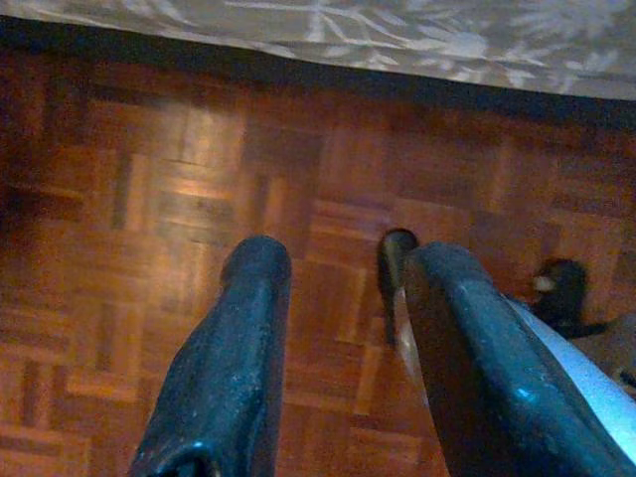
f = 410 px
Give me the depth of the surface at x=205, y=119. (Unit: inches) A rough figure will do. 26 in
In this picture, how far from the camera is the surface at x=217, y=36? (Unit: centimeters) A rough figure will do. 42 cm
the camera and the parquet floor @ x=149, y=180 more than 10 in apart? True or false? True
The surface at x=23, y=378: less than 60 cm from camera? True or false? False
